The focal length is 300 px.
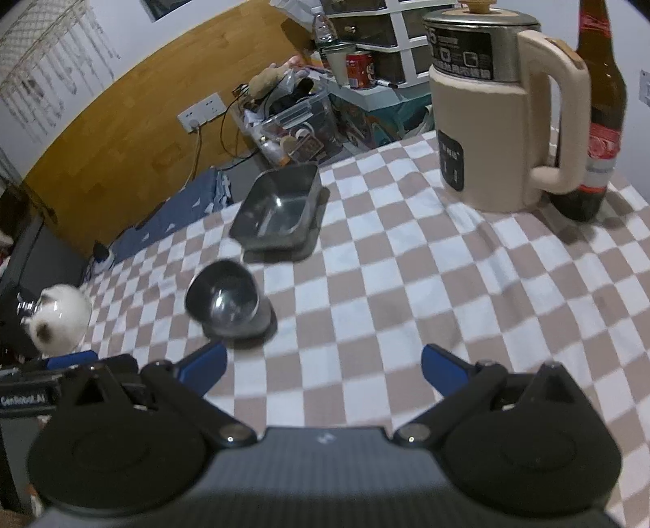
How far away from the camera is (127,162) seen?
92.3 cm

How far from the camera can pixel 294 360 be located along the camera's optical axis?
28.7 centimetres

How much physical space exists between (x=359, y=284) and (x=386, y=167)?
0.20 m

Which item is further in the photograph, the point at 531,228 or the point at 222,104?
the point at 222,104

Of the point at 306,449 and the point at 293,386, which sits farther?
the point at 293,386

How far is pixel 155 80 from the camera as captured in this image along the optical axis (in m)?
0.76

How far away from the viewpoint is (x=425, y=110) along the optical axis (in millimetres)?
624

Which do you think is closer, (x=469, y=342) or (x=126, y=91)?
(x=469, y=342)

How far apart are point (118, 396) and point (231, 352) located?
267 mm

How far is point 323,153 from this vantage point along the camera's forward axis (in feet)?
2.73

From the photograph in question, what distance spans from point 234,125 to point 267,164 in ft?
0.81

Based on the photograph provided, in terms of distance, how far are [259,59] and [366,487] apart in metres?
1.17

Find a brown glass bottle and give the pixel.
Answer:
[597, 110]

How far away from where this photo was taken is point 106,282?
52.0 centimetres

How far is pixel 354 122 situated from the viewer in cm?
71.8

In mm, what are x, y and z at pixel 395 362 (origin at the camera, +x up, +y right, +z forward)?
(-74, 61, 253)

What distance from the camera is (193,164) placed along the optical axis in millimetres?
1042

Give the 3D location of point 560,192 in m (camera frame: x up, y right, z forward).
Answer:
(0.083, 0.227, 0.217)
